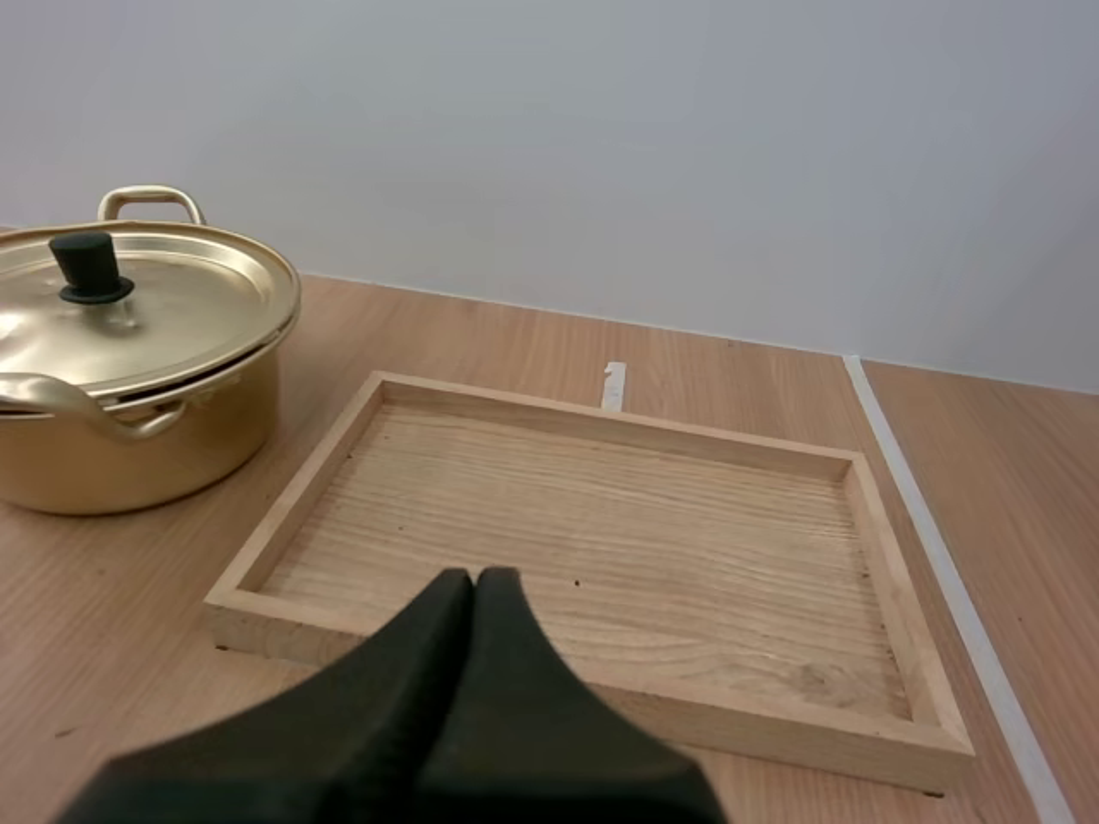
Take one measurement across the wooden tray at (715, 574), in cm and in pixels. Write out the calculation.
Actual span: about 26.0 cm
Edge pixels: (276, 502), (927, 628)
Span in pixels = sqrt((927 - 276)^2 + (628 - 502)^2) = 663 px
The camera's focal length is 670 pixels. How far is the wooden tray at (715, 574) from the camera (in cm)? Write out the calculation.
Distance from the camera = focal length * actual span / span in pixels = 670 * 26.0 / 663 = 26.3 cm
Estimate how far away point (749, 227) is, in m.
0.433
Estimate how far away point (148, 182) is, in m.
0.477
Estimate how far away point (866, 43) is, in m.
0.365
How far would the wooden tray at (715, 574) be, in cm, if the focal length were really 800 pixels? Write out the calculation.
Distance from the camera = focal length * actual span / span in pixels = 800 * 26.0 / 663 = 31.4 cm
